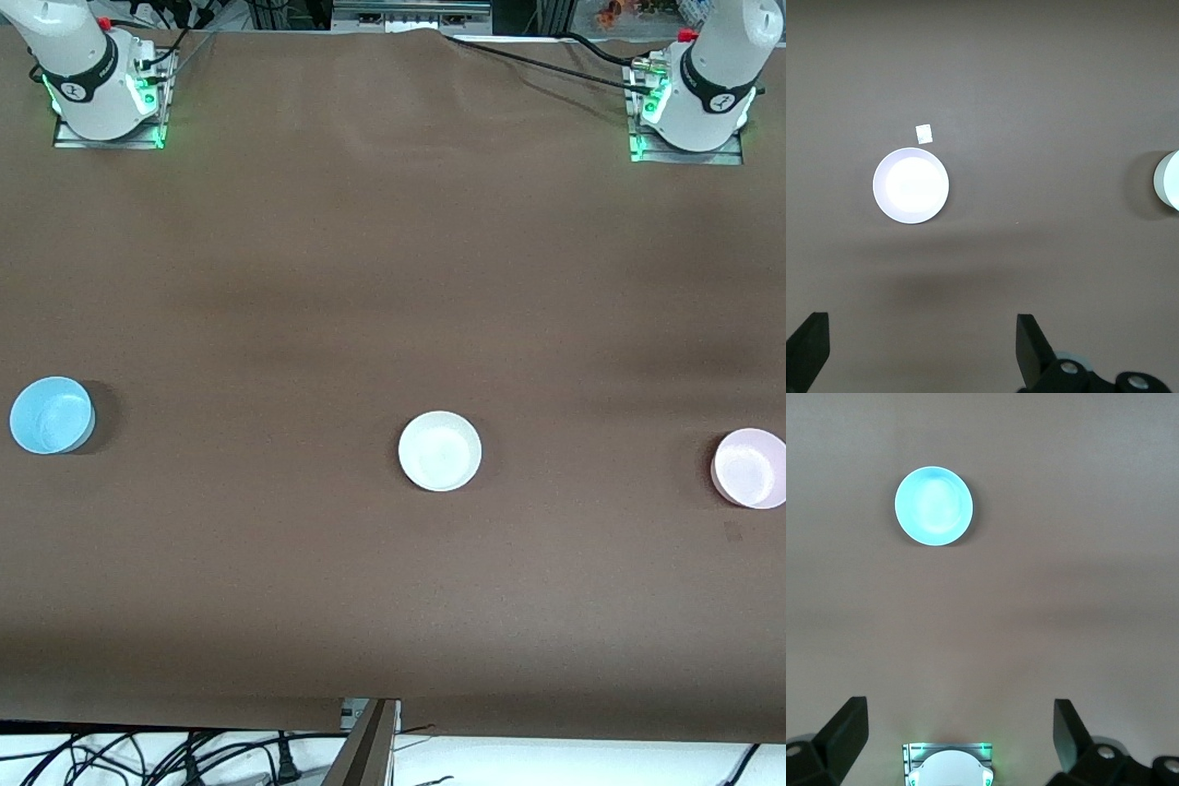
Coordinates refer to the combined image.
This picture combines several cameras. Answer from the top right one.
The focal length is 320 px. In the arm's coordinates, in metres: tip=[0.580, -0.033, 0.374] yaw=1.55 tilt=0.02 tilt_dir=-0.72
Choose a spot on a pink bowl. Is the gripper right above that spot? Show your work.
Pink bowl: at (911, 186)
Going straight down, the gripper lands at: (941, 212)
Error right in the picture ≈ -0.051 m
Error up in the picture ≈ 0.045 m
Picture right, in the arm's axes = (cos(yaw), sin(yaw)) = (cos(1.55), sin(1.55)) = (0.021, 1.000)
Picture up, in the arm's axes = (-sin(yaw), cos(yaw)) = (-1.000, 0.021)
Move = error right × picture right + error up × picture up = -0.051 × (0.021, 1.000) + 0.045 × (-1.000, 0.021) = (-0.046, -0.050) m
Target = tip + move = (0.580, -0.033) + (-0.046, -0.050) = (0.534, -0.083) m
Length of the move = √((-0.046)² + (-0.050)²) = 0.068 m
Lined up (within 0.02 m)? 0.068 ≥ 0.02, so no
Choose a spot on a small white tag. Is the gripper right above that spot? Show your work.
Small white tag: at (923, 133)
Going straight down, the gripper lands at: (941, 212)
Error right in the picture ≈ -0.029 m
Error up in the picture ≈ 0.134 m
Picture right, in the arm's axes = (cos(yaw), sin(yaw)) = (cos(1.55), sin(1.55)) = (0.021, 1.000)
Picture up, in the arm's axes = (-sin(yaw), cos(yaw)) = (-1.000, 0.021)
Move = error right × picture right + error up × picture up = -0.029 × (0.021, 1.000) + 0.134 × (-1.000, 0.021) = (-0.135, -0.026) m
Target = tip + move = (0.580, -0.033) + (-0.135, -0.026) = (0.445, -0.059) m
Length of the move = √((-0.135)² + (-0.026)²) = 0.137 m
Lined up (within 0.02 m)? 0.137 ≥ 0.02, so no
